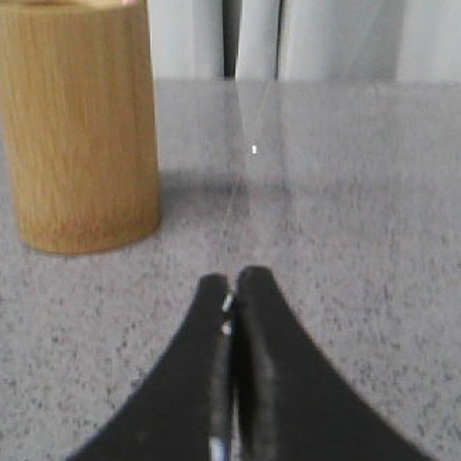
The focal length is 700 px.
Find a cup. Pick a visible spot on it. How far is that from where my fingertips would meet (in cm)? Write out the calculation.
Where the fingertips would meet: pixel (248, 324), depth ~ 11.7 cm
Cup: pixel (73, 71), depth ~ 32.2 cm
Forward = object depth - fingertip depth = 32.2 - 11.7 = 20.5 cm
Right of the fingertips ~ -7.6 cm
Down from the fingertips ~ -6.0 cm
Distance = sqrt(forward**2 + right**2 + down**2) = sqrt(20.5**2 + (-7.6)**2 + (-6.0)**2) = 22.7 cm
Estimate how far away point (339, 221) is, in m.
0.392
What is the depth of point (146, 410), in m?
0.074
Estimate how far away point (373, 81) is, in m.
0.680
